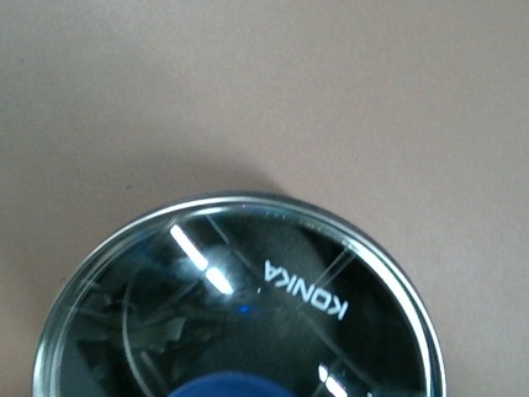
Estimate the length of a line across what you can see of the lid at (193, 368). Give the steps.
Physical size ≈ 16.1 cm
Edges: (36, 368), (442, 368)
Size in the image = 442 − 36 = 406 px
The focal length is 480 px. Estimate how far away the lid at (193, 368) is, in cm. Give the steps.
Depth = focal length × physical size ÷ size in the image = 480 × 16.1 ÷ 406 = 19.0 cm
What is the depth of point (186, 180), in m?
0.27
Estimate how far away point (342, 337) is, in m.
0.20
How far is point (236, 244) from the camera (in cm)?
19.4
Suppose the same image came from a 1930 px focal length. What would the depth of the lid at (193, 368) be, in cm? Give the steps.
Depth = focal length × physical size ÷ size in the image = 1930 × 16.1 ÷ 406 = 76.5 cm
